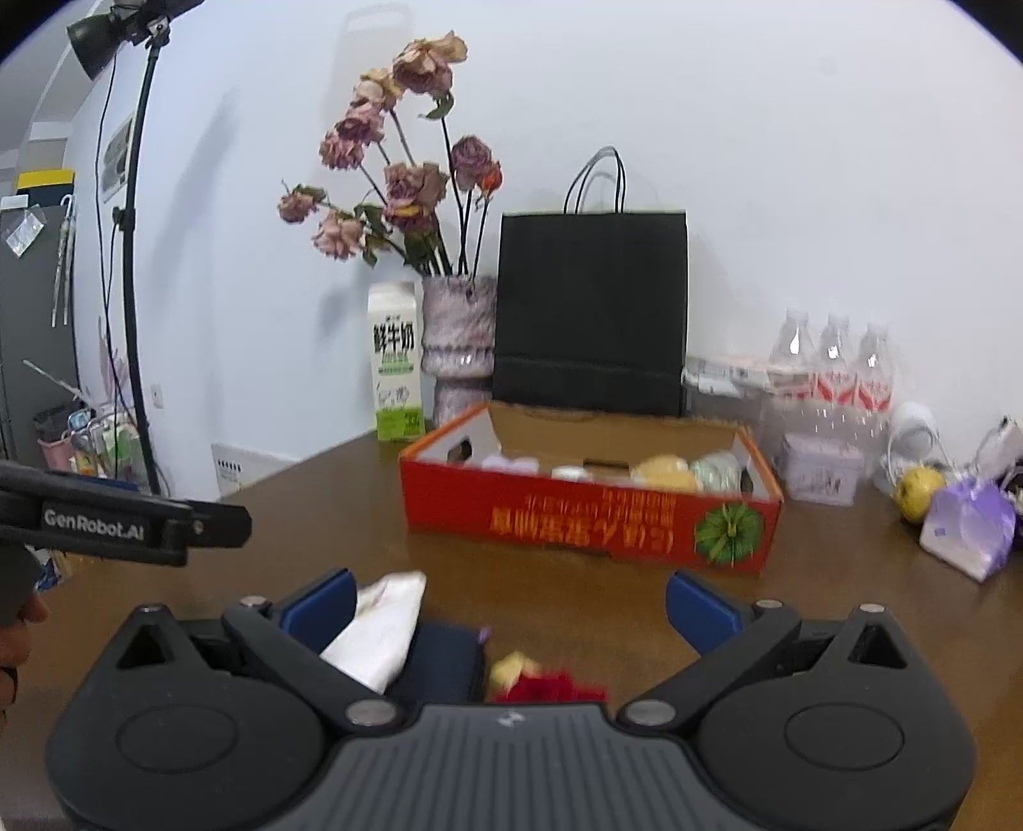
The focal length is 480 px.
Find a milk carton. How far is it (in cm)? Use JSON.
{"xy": [392, 301], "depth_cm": 64.1}
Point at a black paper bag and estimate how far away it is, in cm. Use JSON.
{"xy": [591, 289], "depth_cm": 56.0}
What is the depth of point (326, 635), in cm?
10.5
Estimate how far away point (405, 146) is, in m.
0.68
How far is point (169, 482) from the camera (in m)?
1.42
